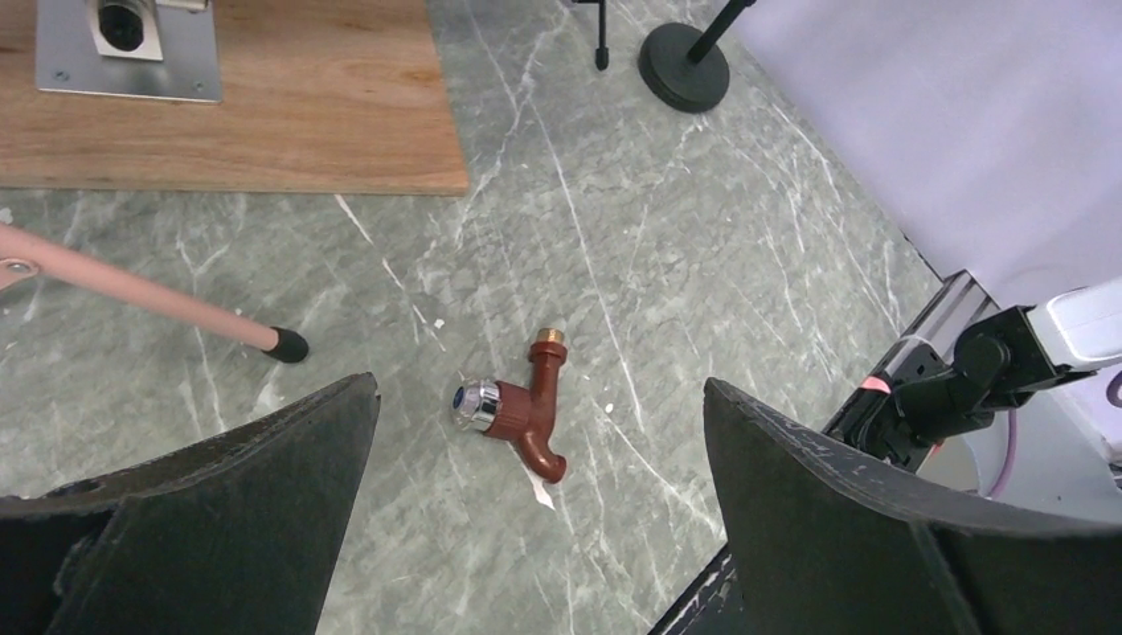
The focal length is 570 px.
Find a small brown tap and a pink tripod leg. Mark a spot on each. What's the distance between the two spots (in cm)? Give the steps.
Small brown tap: pixel (508, 410), depth ≈ 36.7 cm
Pink tripod leg: pixel (33, 257), depth ≈ 21.7 cm
Difference across the image ≈ 18.8 cm
Depth difference = 36.7 - 21.7 = 15.0 cm
Total distance = sqrt(difference across the image^2 + depth difference^2) = sqrt(18.8^2 + 15.0^2) = 24.1 cm
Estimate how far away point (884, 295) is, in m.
0.65
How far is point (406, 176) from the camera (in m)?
0.44
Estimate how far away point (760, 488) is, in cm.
10.6
